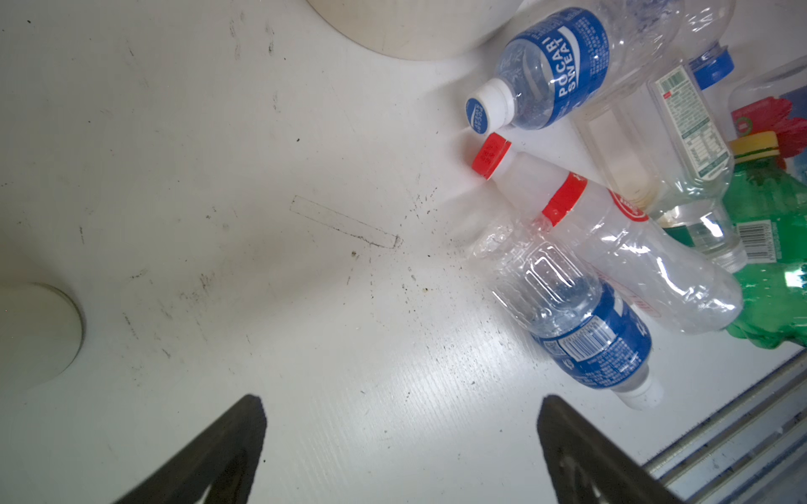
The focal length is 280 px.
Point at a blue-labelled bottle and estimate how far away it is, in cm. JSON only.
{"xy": [576, 316], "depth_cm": 17.8}
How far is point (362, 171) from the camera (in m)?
0.22
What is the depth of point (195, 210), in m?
0.20
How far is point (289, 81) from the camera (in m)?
0.21
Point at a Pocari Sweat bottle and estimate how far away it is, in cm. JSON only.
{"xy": [584, 49], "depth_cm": 17.8}
